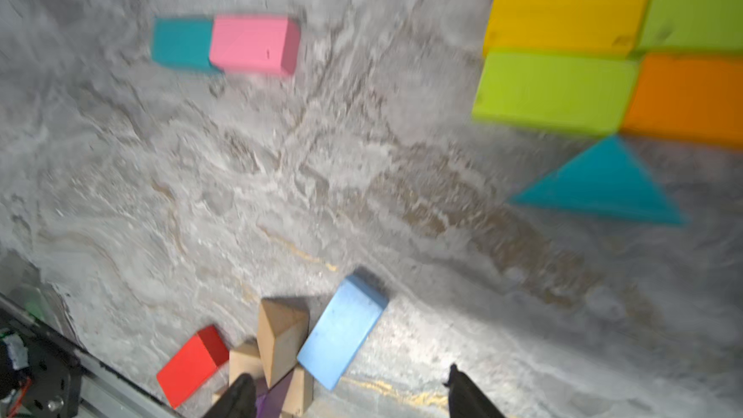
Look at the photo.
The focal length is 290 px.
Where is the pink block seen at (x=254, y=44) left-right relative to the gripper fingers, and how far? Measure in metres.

0.067 m to the left.

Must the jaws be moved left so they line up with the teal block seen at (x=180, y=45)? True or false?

True.

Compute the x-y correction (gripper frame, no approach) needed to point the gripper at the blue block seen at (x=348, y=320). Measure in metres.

0.005 m to the left, then 0.034 m down.

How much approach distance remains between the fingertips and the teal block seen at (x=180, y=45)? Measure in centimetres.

17.8 cm.

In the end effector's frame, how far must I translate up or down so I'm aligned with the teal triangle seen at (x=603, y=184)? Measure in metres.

0.050 m up.

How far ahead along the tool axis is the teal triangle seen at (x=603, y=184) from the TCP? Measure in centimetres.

5.0 cm.

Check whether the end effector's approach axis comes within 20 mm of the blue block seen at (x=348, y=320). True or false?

False.

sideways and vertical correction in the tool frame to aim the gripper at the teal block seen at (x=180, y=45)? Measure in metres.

0.128 m to the left, then 0.105 m up.

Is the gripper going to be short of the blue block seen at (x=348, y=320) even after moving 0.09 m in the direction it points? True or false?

False.

